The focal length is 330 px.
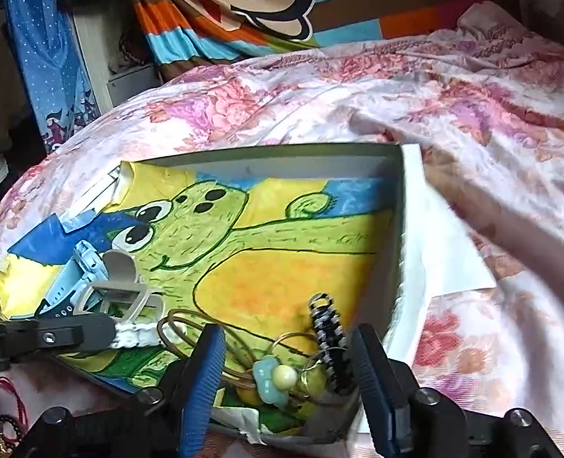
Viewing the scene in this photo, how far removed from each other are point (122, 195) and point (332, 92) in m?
0.446

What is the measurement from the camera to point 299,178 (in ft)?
1.037

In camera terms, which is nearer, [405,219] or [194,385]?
[194,385]

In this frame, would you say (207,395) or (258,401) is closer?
(207,395)

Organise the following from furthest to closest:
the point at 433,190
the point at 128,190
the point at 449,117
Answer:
the point at 449,117
the point at 128,190
the point at 433,190

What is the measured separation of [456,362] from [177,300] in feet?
0.587

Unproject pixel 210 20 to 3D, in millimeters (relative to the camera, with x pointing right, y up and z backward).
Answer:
(-298, 875, -1176)

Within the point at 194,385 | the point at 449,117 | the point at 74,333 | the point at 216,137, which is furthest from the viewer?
the point at 216,137

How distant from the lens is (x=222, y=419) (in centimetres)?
10.7

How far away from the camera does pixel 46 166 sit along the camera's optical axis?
48.4 cm

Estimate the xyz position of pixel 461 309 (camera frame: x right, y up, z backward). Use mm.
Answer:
(99, -43, -161)

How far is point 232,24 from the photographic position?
122.4 centimetres

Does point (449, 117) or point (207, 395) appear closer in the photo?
point (207, 395)

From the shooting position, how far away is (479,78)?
0.643 meters

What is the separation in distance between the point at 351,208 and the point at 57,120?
1225 millimetres

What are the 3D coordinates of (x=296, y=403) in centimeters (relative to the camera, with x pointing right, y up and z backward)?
(0.7, -8.0, -13.8)

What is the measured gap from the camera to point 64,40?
3.064ft

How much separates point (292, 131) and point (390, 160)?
23.1cm

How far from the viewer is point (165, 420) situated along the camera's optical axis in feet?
0.223

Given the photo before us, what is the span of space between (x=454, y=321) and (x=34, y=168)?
702 millimetres

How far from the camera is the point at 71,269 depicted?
236 mm

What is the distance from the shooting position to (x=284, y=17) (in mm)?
1247

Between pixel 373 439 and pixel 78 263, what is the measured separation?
0.846 feet
